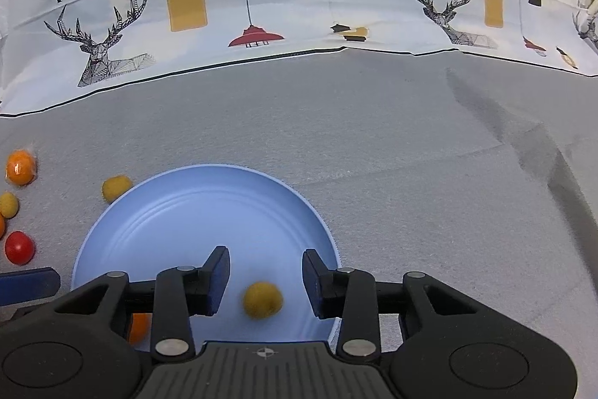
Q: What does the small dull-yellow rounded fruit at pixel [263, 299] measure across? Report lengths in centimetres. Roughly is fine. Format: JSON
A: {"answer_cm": 3}
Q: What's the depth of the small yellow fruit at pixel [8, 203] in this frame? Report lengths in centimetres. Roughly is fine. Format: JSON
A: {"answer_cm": 25}
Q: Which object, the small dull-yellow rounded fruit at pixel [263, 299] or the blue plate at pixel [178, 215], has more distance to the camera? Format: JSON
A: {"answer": "blue plate"}
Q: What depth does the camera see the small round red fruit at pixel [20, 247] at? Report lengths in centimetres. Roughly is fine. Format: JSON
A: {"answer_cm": 22}
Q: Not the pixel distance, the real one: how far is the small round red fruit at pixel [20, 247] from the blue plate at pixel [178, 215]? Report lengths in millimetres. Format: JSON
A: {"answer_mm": 160}
